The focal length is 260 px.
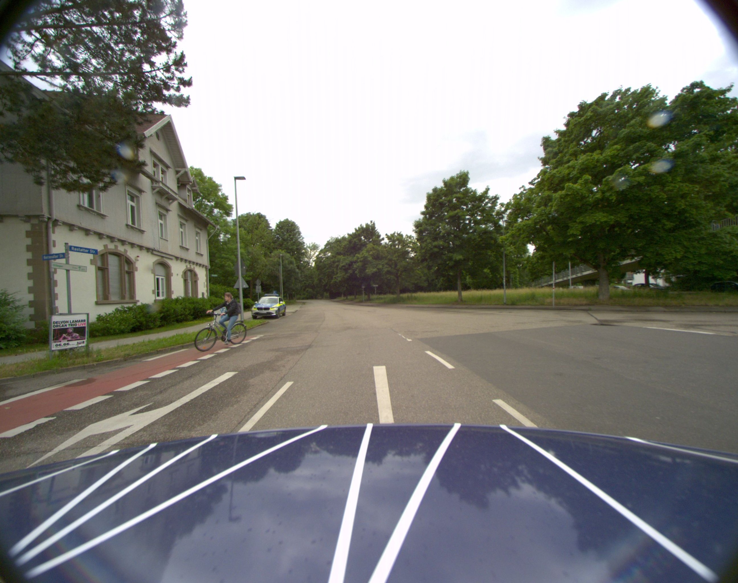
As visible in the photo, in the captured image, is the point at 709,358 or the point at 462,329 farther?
the point at 462,329

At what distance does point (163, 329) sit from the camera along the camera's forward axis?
1365cm

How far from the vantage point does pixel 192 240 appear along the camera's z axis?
73.2 feet

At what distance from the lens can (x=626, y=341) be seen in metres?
7.04

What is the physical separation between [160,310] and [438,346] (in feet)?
47.7

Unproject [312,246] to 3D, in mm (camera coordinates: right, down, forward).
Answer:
(-15886, -13162, 70794)

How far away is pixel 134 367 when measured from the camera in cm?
675

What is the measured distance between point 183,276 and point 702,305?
3487 centimetres

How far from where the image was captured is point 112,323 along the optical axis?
10987 millimetres

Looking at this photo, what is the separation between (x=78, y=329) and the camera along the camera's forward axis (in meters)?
6.79

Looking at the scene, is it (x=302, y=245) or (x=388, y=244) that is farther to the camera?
(x=302, y=245)

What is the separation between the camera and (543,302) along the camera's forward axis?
20467 millimetres

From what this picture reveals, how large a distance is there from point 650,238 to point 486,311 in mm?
10030

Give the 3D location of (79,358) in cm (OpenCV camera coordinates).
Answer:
(-757, 168, 673)

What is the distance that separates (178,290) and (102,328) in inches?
399

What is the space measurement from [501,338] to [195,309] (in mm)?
17805

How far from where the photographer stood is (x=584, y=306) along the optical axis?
18288 mm

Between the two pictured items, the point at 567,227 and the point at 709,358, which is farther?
the point at 567,227

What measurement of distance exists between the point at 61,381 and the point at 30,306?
23.1ft

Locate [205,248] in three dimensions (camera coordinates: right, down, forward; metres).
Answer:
(-15.99, -4.39, 25.12)

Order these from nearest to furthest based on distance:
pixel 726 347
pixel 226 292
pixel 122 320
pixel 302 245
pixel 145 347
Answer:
pixel 726 347
pixel 145 347
pixel 122 320
pixel 226 292
pixel 302 245

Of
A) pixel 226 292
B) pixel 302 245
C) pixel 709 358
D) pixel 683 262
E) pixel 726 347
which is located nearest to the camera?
pixel 709 358

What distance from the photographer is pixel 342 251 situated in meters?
54.7
